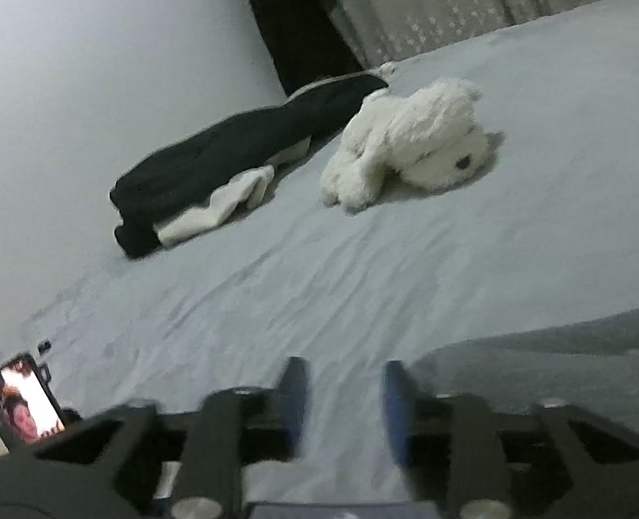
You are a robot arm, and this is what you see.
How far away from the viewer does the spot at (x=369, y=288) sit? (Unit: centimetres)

Around 45.8 cm.

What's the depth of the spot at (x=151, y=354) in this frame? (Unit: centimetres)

Roughly 56.6 cm.

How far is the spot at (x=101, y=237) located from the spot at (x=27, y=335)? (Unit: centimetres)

Close to 80.4 cm.

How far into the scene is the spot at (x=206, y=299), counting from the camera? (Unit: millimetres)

It's 623 mm away.

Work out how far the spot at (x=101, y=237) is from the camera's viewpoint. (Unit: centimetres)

Depth: 169.5 cm.

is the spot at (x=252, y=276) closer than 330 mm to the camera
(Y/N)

N

